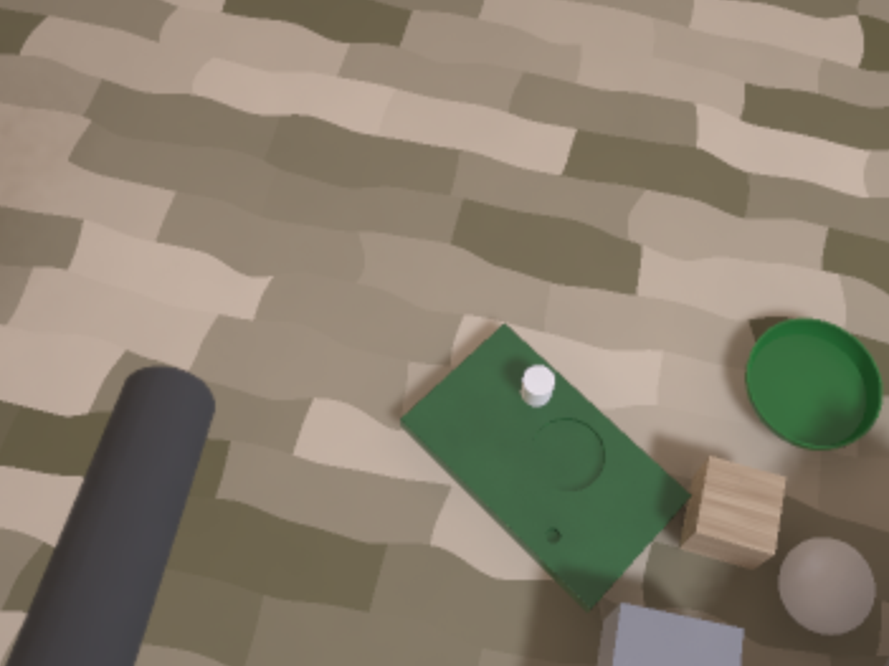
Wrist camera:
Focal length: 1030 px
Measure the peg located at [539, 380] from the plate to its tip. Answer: 1.6cm.
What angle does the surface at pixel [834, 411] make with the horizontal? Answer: 0°.
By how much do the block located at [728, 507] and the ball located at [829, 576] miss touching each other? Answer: 0.8cm.
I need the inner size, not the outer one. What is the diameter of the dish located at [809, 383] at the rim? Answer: 6.4cm.
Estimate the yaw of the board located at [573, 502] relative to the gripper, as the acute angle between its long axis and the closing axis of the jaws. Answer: 43°.
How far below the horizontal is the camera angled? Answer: 67°.
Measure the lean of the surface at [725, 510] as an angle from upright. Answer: 90°.
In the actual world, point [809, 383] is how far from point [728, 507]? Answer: 9.3cm.
